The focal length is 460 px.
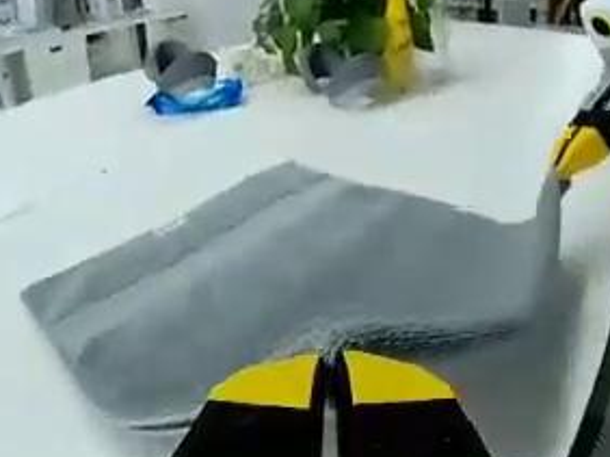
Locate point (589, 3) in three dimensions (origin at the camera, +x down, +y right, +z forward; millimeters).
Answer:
(-183, 243, 299)

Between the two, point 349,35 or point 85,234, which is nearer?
point 85,234

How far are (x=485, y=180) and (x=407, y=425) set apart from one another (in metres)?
0.462

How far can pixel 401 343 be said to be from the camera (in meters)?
0.292

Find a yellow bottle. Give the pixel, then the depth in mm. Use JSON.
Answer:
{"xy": [399, 35], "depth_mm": 746}

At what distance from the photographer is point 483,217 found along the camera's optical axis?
42.0 cm

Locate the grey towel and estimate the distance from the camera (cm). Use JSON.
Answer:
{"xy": [277, 280], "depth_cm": 36.4}

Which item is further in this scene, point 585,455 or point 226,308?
point 226,308

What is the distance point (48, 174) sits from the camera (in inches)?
22.67

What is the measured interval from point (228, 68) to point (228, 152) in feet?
1.197

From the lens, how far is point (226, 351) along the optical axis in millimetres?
300

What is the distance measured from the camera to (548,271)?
0.339 meters

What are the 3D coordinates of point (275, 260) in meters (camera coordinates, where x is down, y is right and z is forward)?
(0.028, -0.025, 0.388)

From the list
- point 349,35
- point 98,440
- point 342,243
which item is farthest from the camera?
point 349,35

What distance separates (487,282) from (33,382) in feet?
1.136

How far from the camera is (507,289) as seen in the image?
329 millimetres

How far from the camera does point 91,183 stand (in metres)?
0.546

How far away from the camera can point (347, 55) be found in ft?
2.597

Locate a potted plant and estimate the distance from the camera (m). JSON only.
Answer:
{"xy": [342, 9], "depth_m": 0.753}

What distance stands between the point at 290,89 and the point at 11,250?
614mm
